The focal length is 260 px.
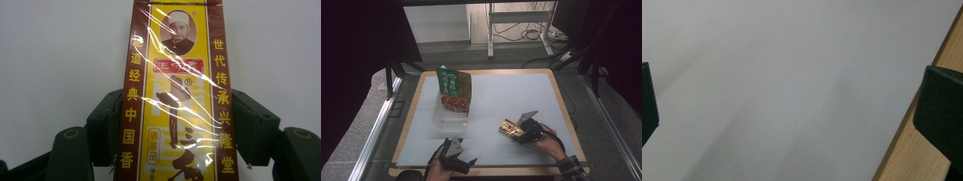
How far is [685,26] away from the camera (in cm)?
16.4

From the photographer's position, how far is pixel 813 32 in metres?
0.17

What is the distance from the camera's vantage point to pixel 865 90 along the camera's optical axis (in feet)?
0.51

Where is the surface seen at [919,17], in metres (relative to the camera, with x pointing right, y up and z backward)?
(0.080, 0.051, -0.192)

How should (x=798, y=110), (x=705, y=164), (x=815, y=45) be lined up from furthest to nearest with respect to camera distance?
(x=815, y=45) > (x=798, y=110) > (x=705, y=164)

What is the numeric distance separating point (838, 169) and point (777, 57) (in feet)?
0.24

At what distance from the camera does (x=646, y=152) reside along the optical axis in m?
0.12

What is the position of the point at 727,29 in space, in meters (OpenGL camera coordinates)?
(-0.049, 0.040, -0.166)

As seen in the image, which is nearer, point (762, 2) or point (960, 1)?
point (762, 2)

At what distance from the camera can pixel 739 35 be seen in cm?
16.5

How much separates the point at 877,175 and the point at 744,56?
0.10 metres

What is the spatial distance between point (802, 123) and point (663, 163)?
2.84 inches

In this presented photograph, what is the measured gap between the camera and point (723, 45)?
0.524ft

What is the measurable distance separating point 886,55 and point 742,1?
10.3cm

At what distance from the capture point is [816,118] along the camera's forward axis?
0.14 m

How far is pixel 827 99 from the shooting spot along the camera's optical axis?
15.0cm

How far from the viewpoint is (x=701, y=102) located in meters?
0.14

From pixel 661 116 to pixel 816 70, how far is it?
0.09 metres

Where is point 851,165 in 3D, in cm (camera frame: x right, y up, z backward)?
(2.3, -3.6, -13.3)

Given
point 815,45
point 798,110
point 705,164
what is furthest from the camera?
point 815,45

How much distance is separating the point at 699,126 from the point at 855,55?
101 mm

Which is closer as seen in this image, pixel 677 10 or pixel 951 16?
pixel 677 10

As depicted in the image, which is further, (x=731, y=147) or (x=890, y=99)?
(x=890, y=99)
